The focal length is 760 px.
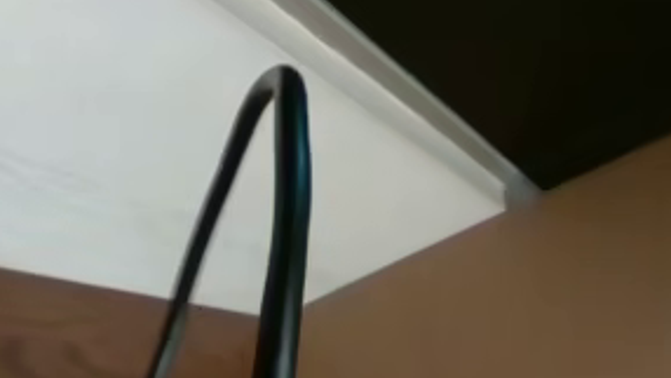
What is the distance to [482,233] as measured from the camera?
0.955 m

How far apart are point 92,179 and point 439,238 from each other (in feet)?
1.642

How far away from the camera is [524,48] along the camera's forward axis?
82.3cm

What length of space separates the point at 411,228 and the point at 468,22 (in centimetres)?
26.5

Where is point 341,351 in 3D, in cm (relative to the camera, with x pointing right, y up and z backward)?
(0.5, -21.1, -101.1)

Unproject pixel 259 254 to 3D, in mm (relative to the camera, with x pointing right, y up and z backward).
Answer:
(-86, -71, -837)

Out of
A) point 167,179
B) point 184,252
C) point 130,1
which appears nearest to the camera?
point 130,1

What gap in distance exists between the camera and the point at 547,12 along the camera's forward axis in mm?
790

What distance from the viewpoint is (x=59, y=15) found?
16.39 inches

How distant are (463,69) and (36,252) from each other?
466 mm

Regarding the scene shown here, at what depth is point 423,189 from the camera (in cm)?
81.6

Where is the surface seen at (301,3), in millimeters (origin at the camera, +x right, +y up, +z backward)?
(-24, 124, -507)

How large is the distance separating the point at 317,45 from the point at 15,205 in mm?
273

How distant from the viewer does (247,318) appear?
101.6cm

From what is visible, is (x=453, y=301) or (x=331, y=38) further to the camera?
(x=453, y=301)

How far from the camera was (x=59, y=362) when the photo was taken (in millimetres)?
693

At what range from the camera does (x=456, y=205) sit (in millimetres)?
887

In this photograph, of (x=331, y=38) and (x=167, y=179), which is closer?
(x=331, y=38)

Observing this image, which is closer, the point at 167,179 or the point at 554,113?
the point at 167,179

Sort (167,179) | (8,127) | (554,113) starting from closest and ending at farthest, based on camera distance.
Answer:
1. (8,127)
2. (167,179)
3. (554,113)

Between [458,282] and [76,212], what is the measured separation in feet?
1.643

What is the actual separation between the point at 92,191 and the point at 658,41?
0.663 metres

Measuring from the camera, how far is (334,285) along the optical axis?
1.021 meters
